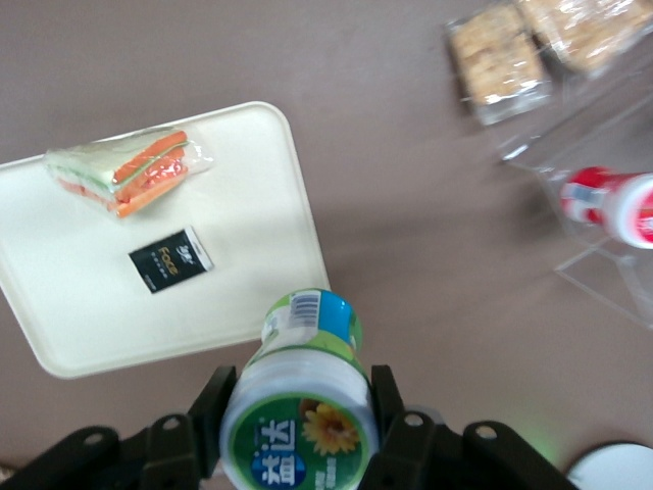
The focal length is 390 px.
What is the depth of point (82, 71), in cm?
41.1
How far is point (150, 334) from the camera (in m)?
0.493
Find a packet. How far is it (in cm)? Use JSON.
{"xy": [169, 259], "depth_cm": 43.5}
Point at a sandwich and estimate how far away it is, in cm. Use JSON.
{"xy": [127, 169], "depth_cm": 36.5}
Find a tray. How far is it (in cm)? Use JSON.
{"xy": [255, 204], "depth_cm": 44.8}
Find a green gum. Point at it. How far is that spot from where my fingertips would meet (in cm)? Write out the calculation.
Where the fingertips would meet: at (306, 380), depth ≈ 15.5 cm
Green gum: at (302, 393), depth ≈ 12.0 cm
Forward = object depth - fingertip depth = 12.0 - 15.5 = -3.5 cm
Right of the fingertips ≈ 0.1 cm
Down from the fingertips ≈ -0.8 cm
Straight-line distance = sqrt(forward^2 + right^2 + down^2) = sqrt((-3.5)^2 + 0.1^2 + (-0.8)^2) = 3.6 cm
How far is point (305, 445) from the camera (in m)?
0.125
